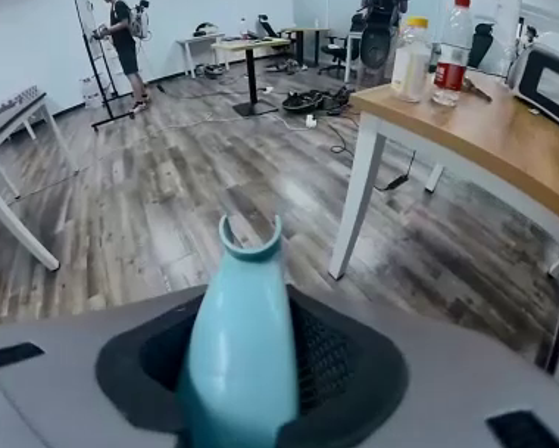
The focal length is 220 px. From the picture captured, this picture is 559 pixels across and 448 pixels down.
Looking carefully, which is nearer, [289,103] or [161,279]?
[161,279]

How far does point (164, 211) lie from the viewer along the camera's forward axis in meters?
1.245

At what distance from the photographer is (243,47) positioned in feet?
4.714

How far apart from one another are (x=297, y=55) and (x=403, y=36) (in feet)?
15.024

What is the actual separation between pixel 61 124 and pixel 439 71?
15.126 feet

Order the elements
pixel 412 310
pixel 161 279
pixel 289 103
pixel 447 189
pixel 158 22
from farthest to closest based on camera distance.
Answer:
1. pixel 158 22
2. pixel 289 103
3. pixel 447 189
4. pixel 161 279
5. pixel 412 310

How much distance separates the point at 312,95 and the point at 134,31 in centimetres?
236.6

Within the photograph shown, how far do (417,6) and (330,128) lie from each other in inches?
106.90

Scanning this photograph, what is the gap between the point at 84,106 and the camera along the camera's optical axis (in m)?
2.896

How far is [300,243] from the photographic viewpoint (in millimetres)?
1099

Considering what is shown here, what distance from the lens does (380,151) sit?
0.499 m

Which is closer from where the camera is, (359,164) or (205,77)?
(359,164)

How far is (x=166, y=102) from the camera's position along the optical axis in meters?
2.572

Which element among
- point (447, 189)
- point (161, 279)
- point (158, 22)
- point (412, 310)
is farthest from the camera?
point (158, 22)

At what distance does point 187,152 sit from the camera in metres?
1.673

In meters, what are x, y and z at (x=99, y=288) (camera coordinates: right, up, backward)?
(-0.861, -0.355, -0.903)

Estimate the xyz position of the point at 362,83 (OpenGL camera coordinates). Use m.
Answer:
(1.261, 1.970, -2.735)

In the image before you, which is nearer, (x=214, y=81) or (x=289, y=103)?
(x=289, y=103)

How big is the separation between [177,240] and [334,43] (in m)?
4.070

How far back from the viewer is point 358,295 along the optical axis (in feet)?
3.044

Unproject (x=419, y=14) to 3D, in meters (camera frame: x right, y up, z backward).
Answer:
(2.170, 2.860, -2.074)

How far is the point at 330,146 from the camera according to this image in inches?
65.34

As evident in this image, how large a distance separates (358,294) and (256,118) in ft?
6.011
